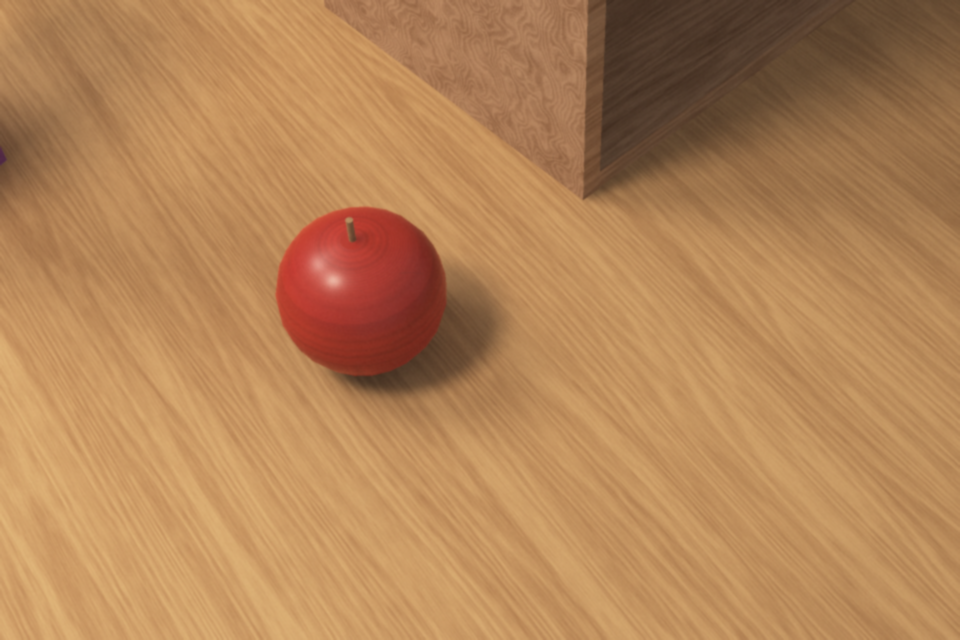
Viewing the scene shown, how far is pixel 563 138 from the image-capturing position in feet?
1.77

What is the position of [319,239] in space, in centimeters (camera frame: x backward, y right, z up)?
(-47.5, -5.5, 2.8)

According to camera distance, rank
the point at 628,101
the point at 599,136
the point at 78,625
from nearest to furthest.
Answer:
the point at 78,625 < the point at 599,136 < the point at 628,101

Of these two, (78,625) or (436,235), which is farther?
(436,235)

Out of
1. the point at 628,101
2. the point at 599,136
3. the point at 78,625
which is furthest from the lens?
the point at 628,101

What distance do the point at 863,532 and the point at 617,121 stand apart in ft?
0.66

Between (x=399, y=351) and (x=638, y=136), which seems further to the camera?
(x=638, y=136)

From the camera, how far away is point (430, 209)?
0.56 metres

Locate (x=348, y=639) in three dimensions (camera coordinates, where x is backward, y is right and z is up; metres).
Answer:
(-0.443, -0.042, -0.103)

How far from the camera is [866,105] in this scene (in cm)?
58.0

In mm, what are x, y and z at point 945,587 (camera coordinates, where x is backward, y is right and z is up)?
(-445, 151, -87)

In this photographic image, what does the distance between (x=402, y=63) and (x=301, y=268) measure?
0.550 ft

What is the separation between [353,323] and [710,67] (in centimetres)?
21.4

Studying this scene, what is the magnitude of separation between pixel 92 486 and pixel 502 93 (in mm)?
221

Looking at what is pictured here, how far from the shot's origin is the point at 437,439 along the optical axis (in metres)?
0.49

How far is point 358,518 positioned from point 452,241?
0.13 m

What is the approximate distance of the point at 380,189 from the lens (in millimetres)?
563

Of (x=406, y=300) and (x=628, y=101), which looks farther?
(x=628, y=101)

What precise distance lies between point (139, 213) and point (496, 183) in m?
0.15

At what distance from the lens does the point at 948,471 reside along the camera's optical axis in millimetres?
471

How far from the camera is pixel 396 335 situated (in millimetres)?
472

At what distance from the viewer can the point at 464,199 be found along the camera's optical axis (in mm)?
557

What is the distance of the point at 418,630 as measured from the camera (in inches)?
17.47
